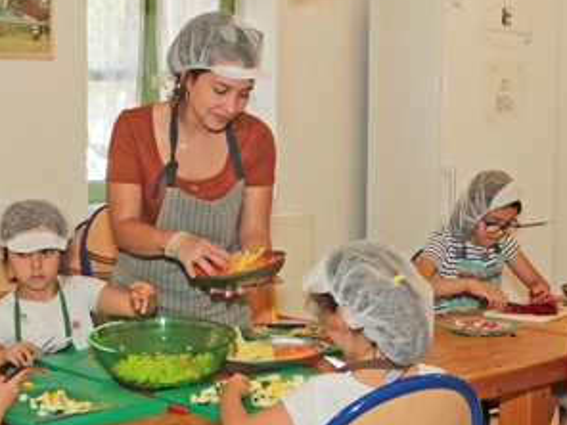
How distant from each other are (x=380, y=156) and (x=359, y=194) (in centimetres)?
31

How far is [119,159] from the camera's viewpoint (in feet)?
9.37

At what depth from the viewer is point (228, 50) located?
2794 mm

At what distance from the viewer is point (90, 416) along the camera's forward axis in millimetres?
2085

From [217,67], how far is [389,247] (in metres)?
0.85

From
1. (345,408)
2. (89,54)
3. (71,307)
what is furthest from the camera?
(89,54)

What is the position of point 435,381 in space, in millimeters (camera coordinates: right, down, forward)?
(273, 304, 1997)

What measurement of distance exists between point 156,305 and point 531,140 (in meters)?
2.83

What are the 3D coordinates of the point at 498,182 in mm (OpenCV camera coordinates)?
(704, -97, 3619)

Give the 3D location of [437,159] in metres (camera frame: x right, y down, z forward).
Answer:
(0.69, -0.24, 4.99)

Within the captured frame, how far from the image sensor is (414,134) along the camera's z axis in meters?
5.09

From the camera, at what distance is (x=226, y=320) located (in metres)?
2.92

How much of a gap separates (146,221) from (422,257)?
1.18 meters

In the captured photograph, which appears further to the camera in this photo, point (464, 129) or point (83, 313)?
point (464, 129)

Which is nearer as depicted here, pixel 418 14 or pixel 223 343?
pixel 223 343

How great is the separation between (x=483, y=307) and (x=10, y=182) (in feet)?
6.04

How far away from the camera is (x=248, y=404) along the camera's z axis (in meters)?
2.18

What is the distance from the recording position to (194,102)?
9.37 feet

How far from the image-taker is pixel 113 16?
4847 mm

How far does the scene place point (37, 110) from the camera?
14.1 ft

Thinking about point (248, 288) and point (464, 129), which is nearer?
point (248, 288)

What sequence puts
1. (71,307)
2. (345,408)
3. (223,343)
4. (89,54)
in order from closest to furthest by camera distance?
(345,408) < (223,343) < (71,307) < (89,54)

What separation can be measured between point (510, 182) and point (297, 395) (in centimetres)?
179
